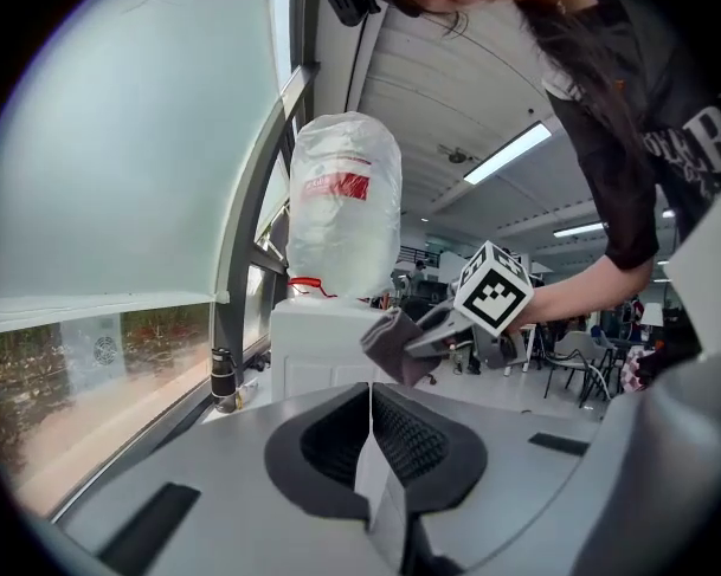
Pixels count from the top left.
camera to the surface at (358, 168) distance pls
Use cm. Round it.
34cm
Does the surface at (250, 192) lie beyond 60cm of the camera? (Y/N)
Y
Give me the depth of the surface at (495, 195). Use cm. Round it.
240cm
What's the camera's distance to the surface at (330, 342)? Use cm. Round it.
30cm
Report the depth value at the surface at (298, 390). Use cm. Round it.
28cm
